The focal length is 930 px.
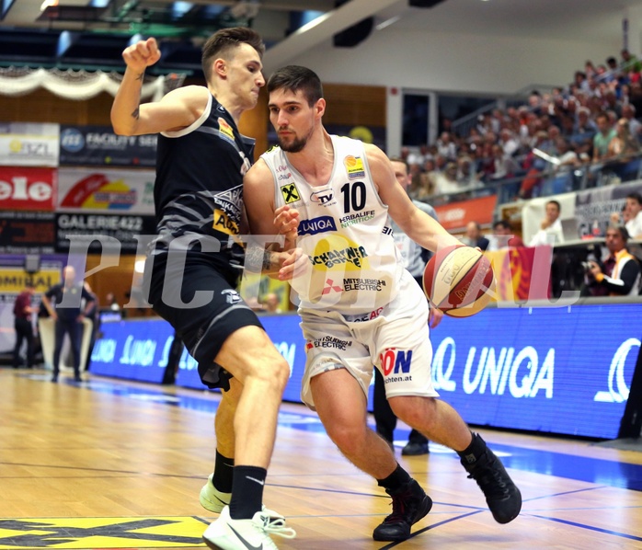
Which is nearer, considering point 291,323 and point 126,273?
point 291,323

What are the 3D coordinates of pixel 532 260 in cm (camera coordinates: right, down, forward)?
(272, -18, 1204)

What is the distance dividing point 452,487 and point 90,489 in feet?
7.14

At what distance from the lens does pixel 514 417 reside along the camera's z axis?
873cm

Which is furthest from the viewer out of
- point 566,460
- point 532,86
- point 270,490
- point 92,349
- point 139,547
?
point 532,86

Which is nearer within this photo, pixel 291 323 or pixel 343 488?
pixel 343 488

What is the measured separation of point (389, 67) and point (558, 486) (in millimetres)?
24379

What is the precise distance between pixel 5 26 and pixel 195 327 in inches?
933

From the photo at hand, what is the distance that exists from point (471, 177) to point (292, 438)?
14.2 metres

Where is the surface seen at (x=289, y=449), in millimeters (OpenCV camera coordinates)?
(-264, 1449, 7754)

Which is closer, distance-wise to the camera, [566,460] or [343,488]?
[343,488]

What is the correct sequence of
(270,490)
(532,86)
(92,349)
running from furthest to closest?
1. (532,86)
2. (92,349)
3. (270,490)

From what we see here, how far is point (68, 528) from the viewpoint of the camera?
13.5 feet

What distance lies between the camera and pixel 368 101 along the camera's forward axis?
95.1 feet

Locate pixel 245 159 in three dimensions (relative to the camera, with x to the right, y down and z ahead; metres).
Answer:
(-0.35, -0.53, 4.26)

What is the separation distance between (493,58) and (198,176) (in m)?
26.6

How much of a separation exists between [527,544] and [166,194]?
218 cm

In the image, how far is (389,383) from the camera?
4227 millimetres

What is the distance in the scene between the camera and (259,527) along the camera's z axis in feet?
10.8

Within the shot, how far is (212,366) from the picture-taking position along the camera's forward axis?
12.4 feet

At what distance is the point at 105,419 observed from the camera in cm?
1020

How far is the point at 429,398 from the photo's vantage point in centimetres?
421

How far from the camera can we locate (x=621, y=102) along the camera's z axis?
18750mm
